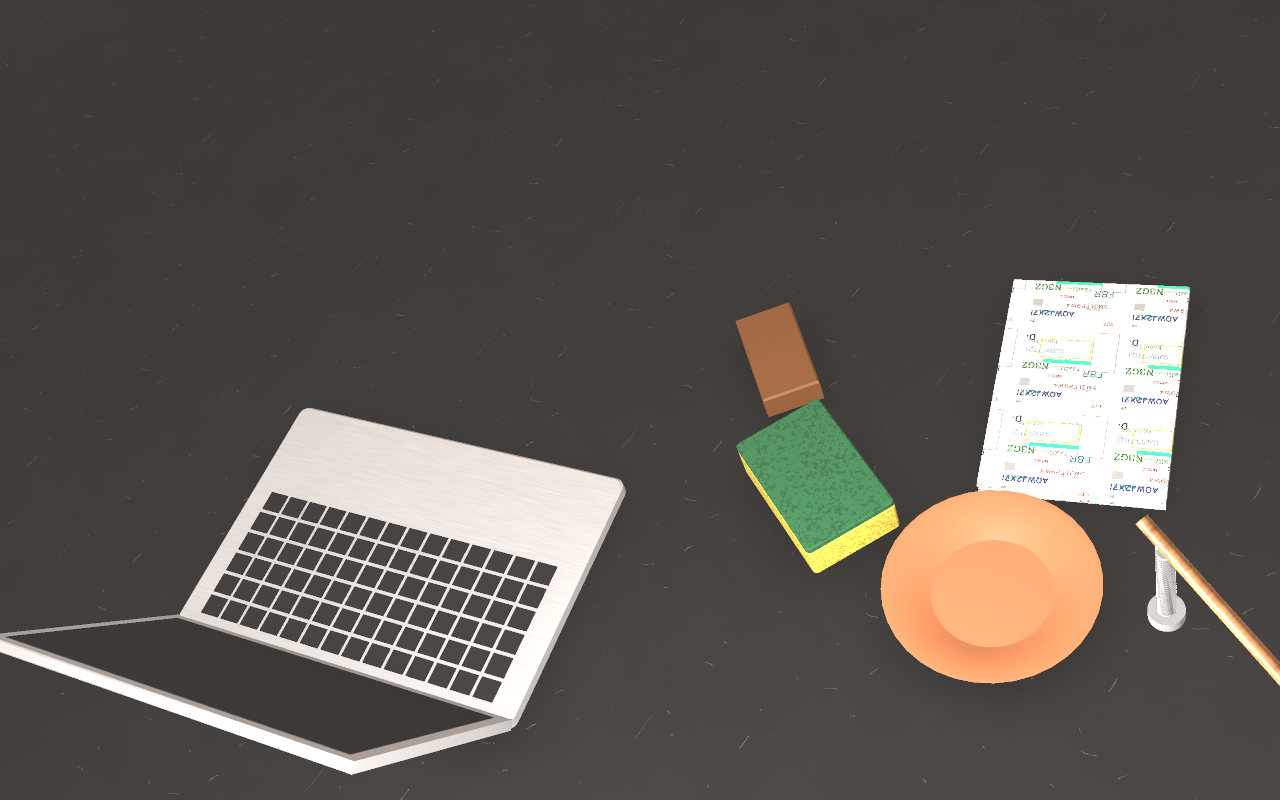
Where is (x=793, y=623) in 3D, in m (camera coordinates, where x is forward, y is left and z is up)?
(1.109, -0.105, -0.153)

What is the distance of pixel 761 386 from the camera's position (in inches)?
47.39

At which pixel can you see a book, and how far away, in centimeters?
(1087,393), 114.1 centimeters

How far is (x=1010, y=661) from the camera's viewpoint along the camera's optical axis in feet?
3.407

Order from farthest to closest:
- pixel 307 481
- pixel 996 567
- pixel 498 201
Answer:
pixel 498 201
pixel 307 481
pixel 996 567

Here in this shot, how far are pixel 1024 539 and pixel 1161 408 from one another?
0.449 feet

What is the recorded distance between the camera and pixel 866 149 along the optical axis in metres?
1.345

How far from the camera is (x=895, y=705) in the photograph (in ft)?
3.461

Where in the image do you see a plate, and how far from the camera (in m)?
[992,586], 1.081 m

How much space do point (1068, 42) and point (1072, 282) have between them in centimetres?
26.5

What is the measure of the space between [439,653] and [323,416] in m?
0.260

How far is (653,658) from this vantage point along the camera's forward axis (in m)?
1.122

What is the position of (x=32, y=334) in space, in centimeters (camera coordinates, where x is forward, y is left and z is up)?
(148.9, 56.0, 6.0)

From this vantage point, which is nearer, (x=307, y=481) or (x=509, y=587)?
(x=509, y=587)

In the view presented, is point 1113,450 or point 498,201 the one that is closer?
point 1113,450

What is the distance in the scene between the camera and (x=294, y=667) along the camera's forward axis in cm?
114.1

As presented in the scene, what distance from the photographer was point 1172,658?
1024 mm

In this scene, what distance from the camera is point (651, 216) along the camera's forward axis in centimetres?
136.6

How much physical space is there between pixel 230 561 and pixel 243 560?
12 mm
